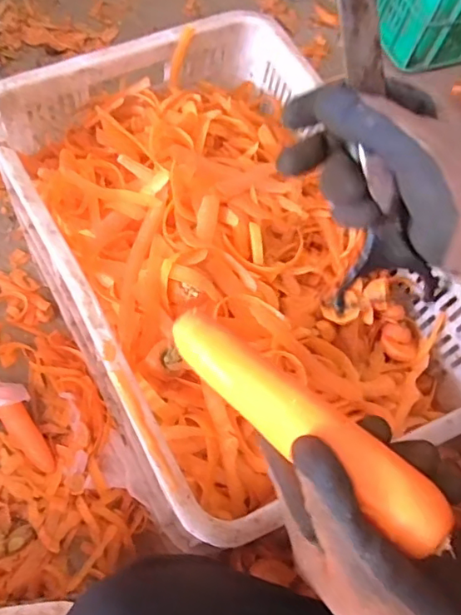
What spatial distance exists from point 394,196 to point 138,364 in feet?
0.91

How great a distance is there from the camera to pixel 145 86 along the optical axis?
639 millimetres

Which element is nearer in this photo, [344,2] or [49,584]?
[344,2]

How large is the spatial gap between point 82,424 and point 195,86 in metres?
0.44

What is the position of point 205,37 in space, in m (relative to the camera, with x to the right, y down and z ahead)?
(-0.034, -0.309, 0.649)

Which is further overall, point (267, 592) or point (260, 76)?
point (260, 76)

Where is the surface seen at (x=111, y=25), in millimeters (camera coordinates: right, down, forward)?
(-229, -522, 1028)

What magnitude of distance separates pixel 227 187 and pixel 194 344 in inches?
11.29

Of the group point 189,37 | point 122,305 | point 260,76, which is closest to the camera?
point 122,305

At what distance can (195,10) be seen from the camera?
3.521ft

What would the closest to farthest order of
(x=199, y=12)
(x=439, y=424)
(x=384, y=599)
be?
(x=384, y=599)
(x=439, y=424)
(x=199, y=12)

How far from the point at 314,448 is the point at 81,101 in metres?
0.51

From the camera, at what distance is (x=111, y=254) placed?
0.53m

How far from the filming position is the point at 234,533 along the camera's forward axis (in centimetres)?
38.5

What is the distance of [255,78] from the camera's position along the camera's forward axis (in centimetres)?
71.5

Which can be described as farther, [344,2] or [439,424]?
[439,424]

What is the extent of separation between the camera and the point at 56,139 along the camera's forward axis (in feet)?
2.10

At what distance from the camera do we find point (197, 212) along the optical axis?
1.805 feet

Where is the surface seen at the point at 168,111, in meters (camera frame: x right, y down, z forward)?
(-0.074, -0.219, 0.623)

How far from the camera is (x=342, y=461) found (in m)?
0.28

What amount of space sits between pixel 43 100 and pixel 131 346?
307mm

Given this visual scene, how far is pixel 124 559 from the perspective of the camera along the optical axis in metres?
0.61

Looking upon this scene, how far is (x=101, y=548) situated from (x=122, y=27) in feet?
3.02
